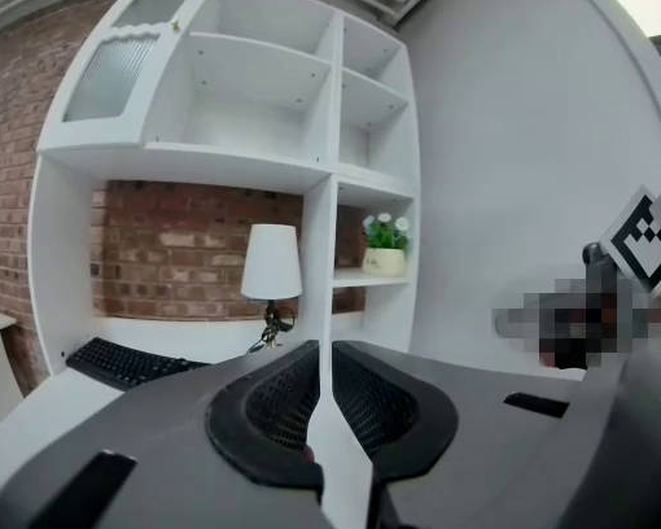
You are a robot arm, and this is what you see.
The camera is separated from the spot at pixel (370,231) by 53.2 centimetres.
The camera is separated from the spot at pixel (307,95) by 49.4 centimetres.
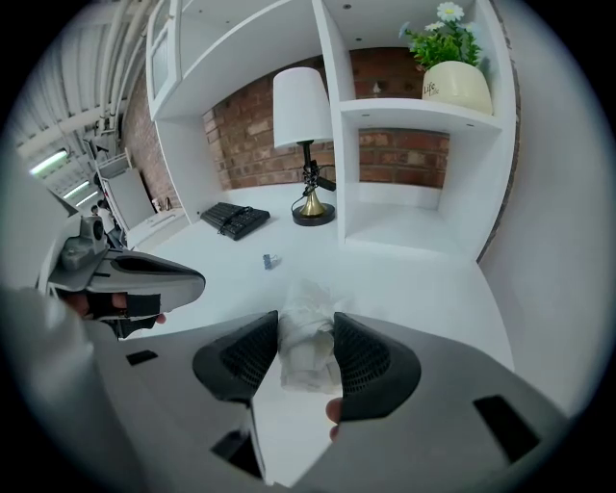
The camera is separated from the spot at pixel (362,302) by 18.8 centimetres.
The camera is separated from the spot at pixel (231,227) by 40.1 centimetres.
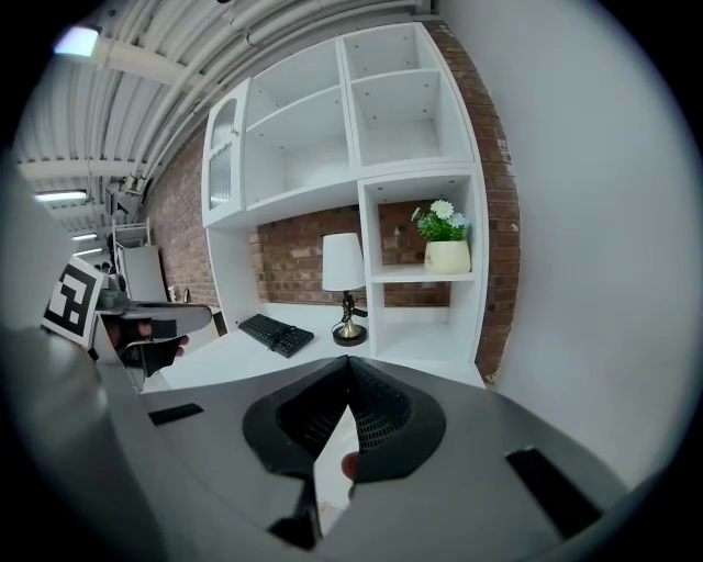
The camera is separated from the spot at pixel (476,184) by 29.4 centimetres.
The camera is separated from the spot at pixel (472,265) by 35.0 centimetres.
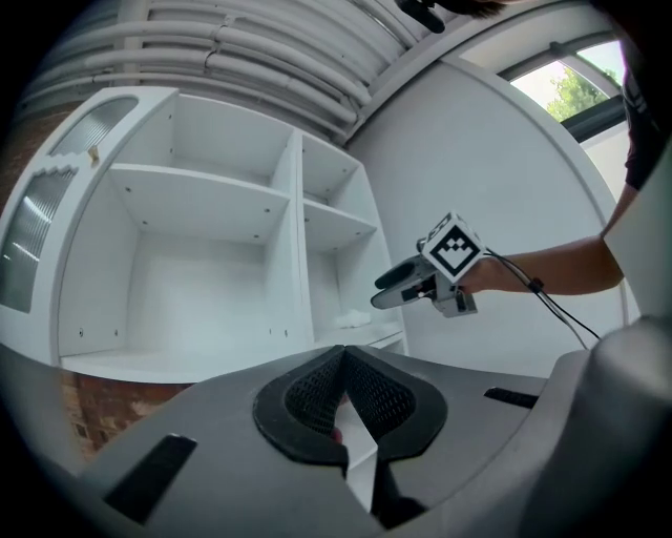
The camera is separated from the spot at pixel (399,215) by 81.9 centimetres.
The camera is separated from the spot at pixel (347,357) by 9.8 centimetres.
